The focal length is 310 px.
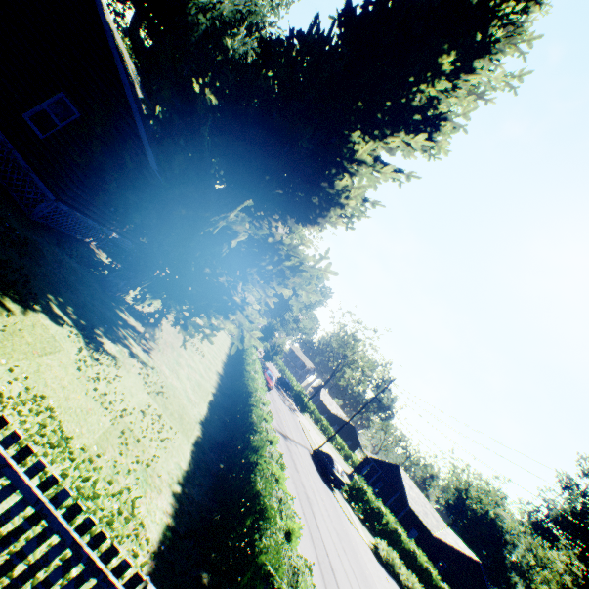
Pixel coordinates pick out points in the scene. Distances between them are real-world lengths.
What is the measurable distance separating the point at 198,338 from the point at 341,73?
17466 millimetres

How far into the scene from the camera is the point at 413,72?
1297 centimetres

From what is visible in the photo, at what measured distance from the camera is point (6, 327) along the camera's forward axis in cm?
611

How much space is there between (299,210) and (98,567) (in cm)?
1276

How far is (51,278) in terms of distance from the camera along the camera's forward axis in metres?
9.08

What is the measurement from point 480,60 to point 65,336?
18.7 metres

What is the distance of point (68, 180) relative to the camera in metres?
10.9

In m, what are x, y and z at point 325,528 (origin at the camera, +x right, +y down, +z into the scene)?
(1.61, 12.18, 16.57)

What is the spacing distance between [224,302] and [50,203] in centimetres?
708

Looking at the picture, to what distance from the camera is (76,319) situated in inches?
344

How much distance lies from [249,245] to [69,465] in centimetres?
908

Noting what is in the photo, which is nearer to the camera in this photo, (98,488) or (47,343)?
(98,488)

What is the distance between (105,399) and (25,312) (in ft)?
8.65

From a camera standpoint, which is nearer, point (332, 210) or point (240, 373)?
point (332, 210)

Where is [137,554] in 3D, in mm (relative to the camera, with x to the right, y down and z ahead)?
(-2547, 4197, 5144)

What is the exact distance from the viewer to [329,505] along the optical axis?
21.6 m

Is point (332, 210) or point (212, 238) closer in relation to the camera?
point (212, 238)

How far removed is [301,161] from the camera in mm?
12152

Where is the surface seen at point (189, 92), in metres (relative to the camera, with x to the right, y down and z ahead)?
(-3.73, -7.21, 10.94)

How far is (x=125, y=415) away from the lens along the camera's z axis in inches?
300

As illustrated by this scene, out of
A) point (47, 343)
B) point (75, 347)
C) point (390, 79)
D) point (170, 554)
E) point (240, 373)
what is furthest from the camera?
point (240, 373)

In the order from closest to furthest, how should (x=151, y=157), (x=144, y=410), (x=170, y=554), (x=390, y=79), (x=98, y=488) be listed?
(x=98, y=488) < (x=170, y=554) < (x=144, y=410) < (x=151, y=157) < (x=390, y=79)

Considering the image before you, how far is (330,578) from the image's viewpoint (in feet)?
40.1
